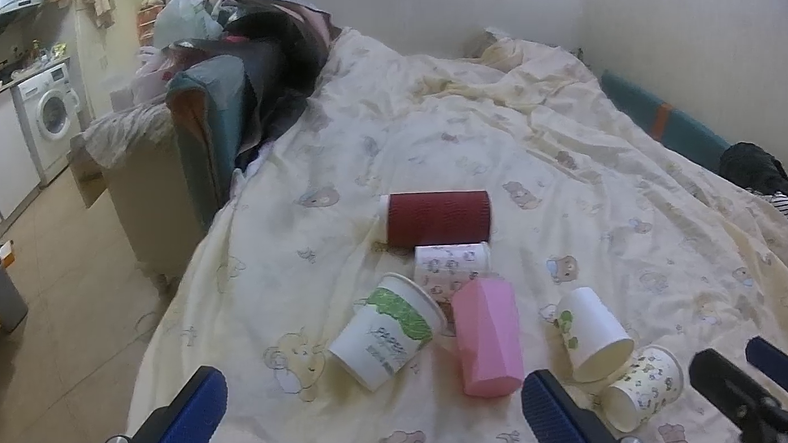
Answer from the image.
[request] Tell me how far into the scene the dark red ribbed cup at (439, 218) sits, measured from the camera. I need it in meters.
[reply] 0.381m.
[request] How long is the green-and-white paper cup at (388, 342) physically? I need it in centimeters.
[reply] 8.8cm.
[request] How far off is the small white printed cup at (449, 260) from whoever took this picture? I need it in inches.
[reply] 13.0in.
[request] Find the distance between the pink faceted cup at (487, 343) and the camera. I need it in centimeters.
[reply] 27.6cm.
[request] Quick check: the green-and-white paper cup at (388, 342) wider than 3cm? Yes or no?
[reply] Yes.
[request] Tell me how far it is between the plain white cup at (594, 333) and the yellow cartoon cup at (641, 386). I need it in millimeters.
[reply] 73mm.
